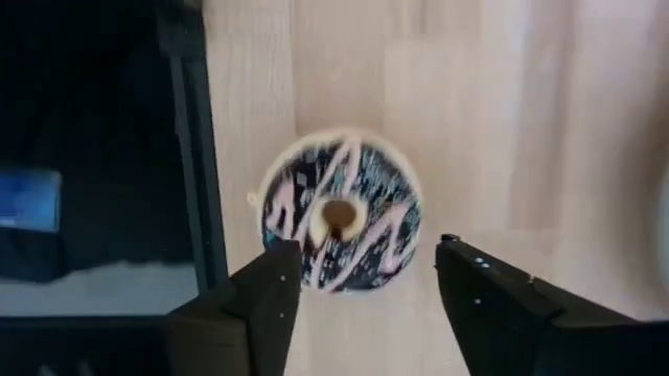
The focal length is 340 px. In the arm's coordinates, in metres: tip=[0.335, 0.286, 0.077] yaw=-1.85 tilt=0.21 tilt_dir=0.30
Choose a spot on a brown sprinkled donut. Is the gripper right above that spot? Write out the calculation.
Brown sprinkled donut: at (340, 212)
Spot straight below the gripper: (371, 213)
Offset right in the picture ≈ -0.014 m
Offset up in the picture ≈ 0.000 m
Picture right, in the arm's axes = (cos(yaw), sin(yaw)) = (cos(-1.85), sin(-1.85)) = (-0.276, -0.961)
Picture up, in the arm's axes = (-sin(yaw), cos(yaw)) = (0.961, -0.276)
Move = offset right × picture right + offset up × picture up = -0.014 × (-0.276, -0.961) + 0.000 × (0.961, -0.276) = (0.004, 0.013) m
Goal = tip + move = (0.335, 0.286) + (0.004, 0.013) = (0.339, 0.299) m
Distance to move = √(0.004² + 0.013²) = 0.014 m
Lined up (within 0.02 m)? 0.014 < 0.02, so yes
